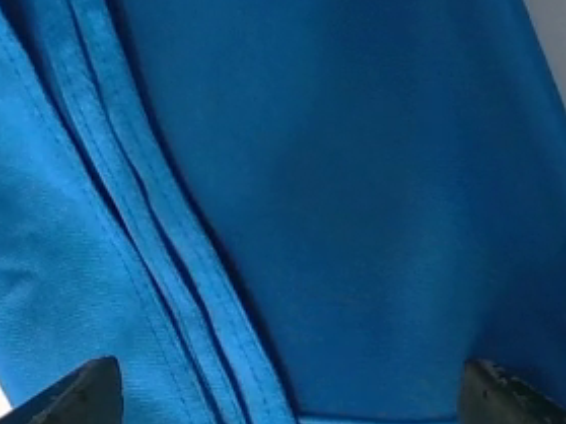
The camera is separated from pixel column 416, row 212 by 14.2 cm.
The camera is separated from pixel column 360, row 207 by 14.9 cm.
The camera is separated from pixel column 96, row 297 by 18.3 cm.
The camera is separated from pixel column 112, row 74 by 16.1 cm.
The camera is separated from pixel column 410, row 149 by 13.9 cm.
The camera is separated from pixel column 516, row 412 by 11.1 cm.
